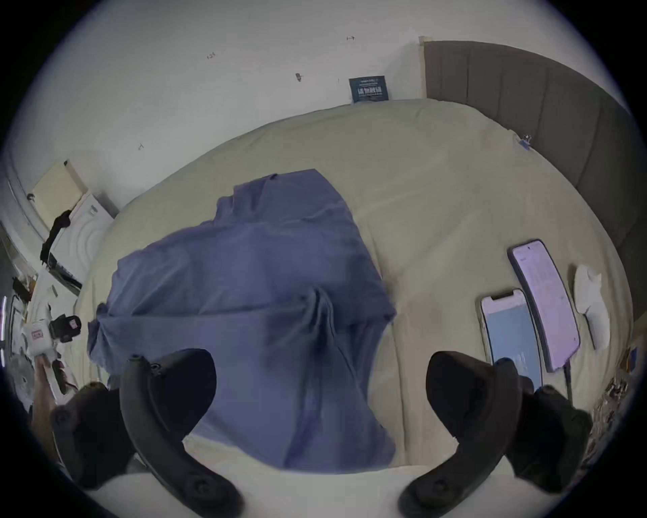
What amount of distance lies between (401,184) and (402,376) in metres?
0.249

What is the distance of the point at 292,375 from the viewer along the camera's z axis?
0.153 meters

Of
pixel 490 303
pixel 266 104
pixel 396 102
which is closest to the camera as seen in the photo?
pixel 490 303

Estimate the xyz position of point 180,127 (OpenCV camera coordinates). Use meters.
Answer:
(-0.748, -0.688, 0.658)

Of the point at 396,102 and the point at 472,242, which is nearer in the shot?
the point at 472,242

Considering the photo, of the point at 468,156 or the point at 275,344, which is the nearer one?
the point at 275,344

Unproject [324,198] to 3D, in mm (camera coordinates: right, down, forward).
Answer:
(1, -86, 260)

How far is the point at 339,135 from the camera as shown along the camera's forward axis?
1.346 ft

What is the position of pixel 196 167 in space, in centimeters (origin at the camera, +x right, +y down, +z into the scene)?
(-52.8, -38.3, 62.3)

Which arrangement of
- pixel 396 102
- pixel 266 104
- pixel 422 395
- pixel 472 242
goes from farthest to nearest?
1. pixel 266 104
2. pixel 396 102
3. pixel 472 242
4. pixel 422 395

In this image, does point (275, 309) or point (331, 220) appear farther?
point (331, 220)

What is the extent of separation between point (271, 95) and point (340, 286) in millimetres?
947

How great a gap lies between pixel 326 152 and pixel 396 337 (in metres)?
0.367

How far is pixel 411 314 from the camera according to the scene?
16.6cm

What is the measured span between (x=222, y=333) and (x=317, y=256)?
148 mm

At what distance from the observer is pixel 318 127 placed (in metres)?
0.483

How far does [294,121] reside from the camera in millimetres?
613

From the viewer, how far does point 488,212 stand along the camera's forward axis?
195 millimetres

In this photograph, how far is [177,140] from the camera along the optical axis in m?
0.704

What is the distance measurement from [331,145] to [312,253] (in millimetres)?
299

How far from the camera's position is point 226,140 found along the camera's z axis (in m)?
0.789

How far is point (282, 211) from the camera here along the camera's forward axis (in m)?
0.261
